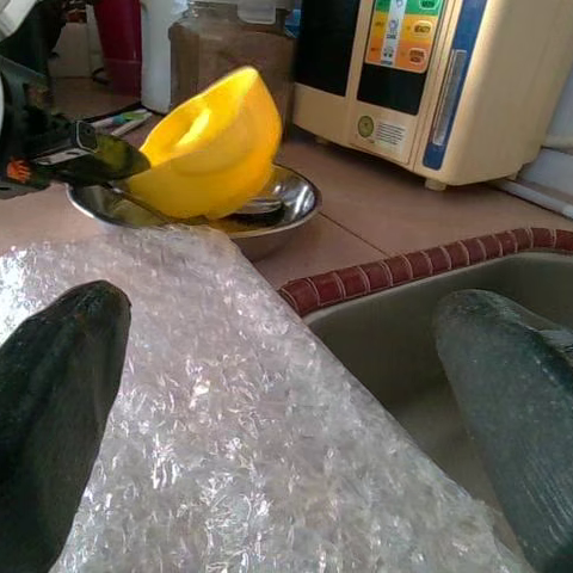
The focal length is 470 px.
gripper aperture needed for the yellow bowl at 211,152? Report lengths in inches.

Approximately 3.7 in

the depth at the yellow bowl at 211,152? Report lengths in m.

Approximately 0.249 m

